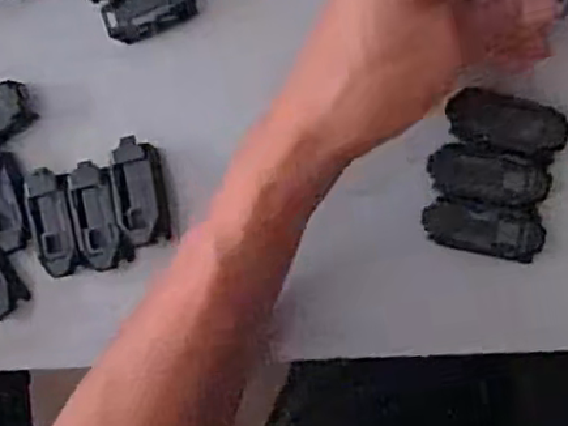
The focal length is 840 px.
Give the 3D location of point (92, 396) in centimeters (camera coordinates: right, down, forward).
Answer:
(-7.6, 7.3, 32.6)

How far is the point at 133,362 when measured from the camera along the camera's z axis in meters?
0.322

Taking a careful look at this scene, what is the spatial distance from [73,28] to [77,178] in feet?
0.242

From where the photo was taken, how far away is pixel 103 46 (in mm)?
404

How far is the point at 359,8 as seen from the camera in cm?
29.9

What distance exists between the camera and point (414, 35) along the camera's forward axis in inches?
11.81

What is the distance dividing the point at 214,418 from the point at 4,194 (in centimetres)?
15.5

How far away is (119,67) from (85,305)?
11.6cm

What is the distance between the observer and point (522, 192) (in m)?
0.353

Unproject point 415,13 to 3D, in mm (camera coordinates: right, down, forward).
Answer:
(46, -69, 299)

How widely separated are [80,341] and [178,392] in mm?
106

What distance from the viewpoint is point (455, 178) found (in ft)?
1.189

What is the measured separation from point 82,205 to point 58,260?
2.9 cm

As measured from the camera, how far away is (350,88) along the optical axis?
30.0 cm

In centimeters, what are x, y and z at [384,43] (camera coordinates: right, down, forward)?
(3.5, -5.8, 29.9)

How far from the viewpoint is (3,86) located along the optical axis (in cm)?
40.5

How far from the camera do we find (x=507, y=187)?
1.164ft
